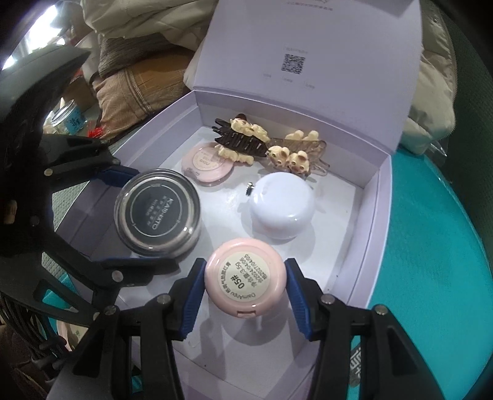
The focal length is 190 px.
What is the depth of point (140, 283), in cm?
9.6
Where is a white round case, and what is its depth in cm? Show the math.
Position in the image: (282, 205)
Edges: (267, 237), (293, 174)
Span in pixels = √((293 - 267)² + (237 - 174)²) = 68 px
Physical span ≈ 4.9 cm
Distance from the camera = focal length · physical span / span in pixels = 190 · 4.9 / 68 = 13.7 cm
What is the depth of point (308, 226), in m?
0.152
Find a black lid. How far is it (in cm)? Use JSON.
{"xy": [157, 214], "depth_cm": 11.9}
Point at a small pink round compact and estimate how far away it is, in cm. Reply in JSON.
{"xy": [245, 282], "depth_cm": 9.6}
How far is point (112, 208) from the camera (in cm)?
15.8
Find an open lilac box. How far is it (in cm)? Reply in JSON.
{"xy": [374, 200], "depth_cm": 12.6}
